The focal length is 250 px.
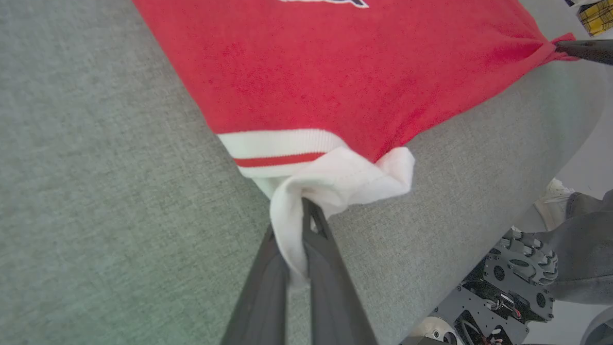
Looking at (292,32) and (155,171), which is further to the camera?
(292,32)

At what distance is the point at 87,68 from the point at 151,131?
0.117 feet

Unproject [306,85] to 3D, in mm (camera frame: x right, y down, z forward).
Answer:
(0, -44, 128)

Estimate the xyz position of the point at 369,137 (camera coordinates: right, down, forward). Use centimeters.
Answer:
(3.4, -1.9, 13.7)

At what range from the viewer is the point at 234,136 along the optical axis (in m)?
0.11

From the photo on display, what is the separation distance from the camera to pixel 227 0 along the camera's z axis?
119 millimetres

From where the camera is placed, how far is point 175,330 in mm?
96

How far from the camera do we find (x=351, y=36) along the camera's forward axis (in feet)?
0.48

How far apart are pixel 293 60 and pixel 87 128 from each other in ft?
0.31

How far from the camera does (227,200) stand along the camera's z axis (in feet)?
0.36

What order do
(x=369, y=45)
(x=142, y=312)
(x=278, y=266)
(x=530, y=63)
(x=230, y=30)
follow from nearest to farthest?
(x=278, y=266)
(x=142, y=312)
(x=230, y=30)
(x=369, y=45)
(x=530, y=63)

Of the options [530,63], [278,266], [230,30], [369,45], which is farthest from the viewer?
[530,63]

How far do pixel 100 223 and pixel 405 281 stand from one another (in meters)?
0.14

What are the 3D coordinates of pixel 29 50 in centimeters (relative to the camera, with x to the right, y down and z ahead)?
(-10.9, -4.8, 9.2)

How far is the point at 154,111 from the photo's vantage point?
0.10m

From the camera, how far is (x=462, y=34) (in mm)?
187

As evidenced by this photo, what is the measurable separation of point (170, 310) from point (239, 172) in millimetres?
59

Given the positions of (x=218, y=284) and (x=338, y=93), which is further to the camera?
(x=338, y=93)

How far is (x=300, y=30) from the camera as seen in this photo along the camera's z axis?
0.437ft

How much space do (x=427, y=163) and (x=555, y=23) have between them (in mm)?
294

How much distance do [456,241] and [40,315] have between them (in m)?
0.20

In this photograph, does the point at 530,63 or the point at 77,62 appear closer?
the point at 77,62

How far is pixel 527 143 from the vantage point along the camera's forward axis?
205mm
